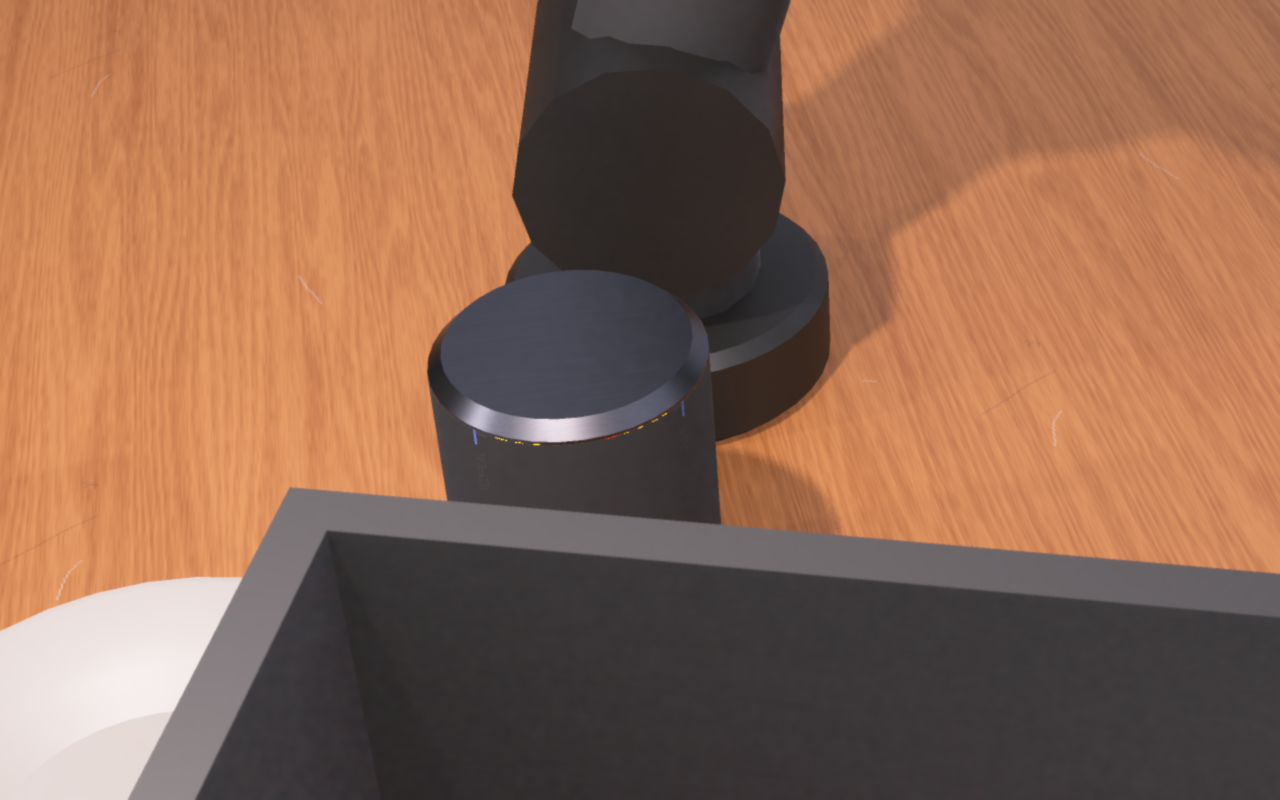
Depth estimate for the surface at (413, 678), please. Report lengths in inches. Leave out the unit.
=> 16.0
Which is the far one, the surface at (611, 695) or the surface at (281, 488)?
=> surface at (281, 488)
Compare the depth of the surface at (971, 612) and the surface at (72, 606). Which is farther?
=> surface at (72, 606)
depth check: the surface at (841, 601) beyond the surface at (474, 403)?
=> no
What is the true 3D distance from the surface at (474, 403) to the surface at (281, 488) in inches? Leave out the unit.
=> 6.8
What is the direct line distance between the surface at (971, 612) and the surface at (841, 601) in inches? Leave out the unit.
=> 0.8
